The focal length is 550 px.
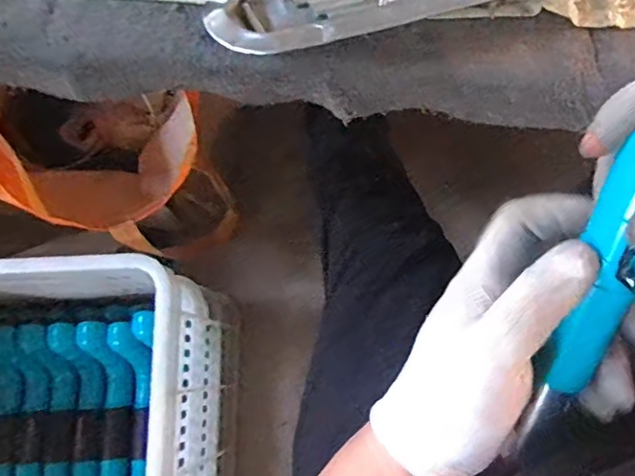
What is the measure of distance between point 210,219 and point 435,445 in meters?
0.61

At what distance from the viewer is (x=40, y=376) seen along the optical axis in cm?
78.5

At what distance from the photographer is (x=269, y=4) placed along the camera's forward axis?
313 millimetres

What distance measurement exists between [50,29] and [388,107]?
0.20m

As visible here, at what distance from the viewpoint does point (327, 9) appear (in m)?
0.30

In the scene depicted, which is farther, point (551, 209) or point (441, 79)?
point (441, 79)

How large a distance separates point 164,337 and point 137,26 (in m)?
0.34

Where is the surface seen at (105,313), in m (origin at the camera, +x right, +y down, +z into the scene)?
(-0.258, 0.093, 0.760)

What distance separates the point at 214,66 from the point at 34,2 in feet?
0.35

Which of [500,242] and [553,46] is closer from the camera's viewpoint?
[500,242]

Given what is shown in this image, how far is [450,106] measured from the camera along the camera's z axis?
0.33 metres

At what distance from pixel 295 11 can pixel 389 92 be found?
70mm

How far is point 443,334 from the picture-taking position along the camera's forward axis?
23.0 cm

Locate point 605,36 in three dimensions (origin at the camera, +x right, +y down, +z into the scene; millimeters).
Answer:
(164, -114, 284)

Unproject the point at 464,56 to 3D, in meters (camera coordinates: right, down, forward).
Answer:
(0.085, -0.103, 0.297)

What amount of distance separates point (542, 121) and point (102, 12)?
0.27 metres

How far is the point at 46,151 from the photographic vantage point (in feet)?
2.45

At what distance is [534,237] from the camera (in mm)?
241

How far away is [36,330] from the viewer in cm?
75.4

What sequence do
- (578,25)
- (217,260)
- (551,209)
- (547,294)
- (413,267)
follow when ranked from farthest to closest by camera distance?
(217,260), (413,267), (578,25), (551,209), (547,294)

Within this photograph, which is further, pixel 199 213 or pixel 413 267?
pixel 199 213

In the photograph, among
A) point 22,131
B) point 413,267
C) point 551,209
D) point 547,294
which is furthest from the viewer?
point 22,131

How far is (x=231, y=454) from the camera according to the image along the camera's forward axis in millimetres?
811
